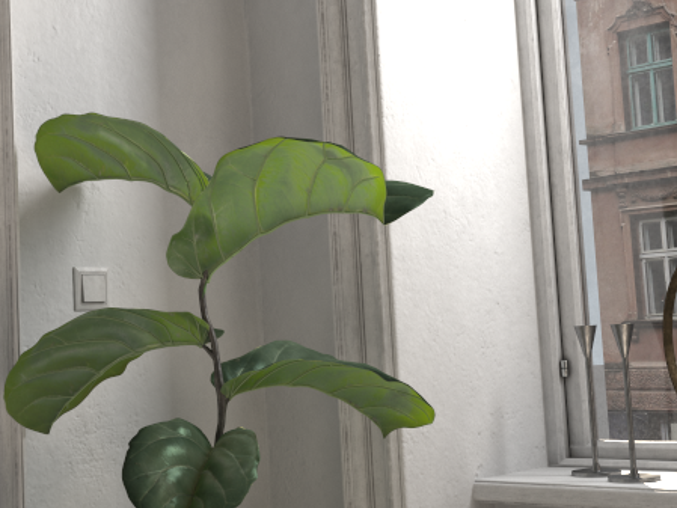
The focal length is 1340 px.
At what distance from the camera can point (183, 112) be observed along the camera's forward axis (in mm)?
2664

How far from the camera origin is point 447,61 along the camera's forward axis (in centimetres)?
271

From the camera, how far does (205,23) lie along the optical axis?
2728 mm

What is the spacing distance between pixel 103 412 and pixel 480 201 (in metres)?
0.87

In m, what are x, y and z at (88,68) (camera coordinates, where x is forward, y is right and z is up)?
(2.50, -0.47, 0.35)

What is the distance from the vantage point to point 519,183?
285cm

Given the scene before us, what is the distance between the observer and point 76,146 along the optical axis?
7.59ft

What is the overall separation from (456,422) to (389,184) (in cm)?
73

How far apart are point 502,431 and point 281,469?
1.49 ft

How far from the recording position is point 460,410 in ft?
8.67

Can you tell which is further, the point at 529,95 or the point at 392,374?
the point at 529,95

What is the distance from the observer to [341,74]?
2594mm

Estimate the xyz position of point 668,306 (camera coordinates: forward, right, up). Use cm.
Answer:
(258, 62, -10)

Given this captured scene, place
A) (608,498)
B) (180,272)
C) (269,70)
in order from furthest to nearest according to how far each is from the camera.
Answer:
(269,70) → (608,498) → (180,272)

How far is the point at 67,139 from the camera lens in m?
2.30

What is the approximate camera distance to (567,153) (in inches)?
112

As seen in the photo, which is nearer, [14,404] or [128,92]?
[14,404]

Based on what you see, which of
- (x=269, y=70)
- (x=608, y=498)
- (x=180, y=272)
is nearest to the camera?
(x=180, y=272)

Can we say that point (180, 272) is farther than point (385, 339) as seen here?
No

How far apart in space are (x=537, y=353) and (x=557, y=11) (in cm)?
73

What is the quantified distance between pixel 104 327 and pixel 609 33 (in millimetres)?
1263

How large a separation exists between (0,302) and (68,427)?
0.90 feet

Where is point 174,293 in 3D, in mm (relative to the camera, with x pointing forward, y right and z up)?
(2610, -322, -76)
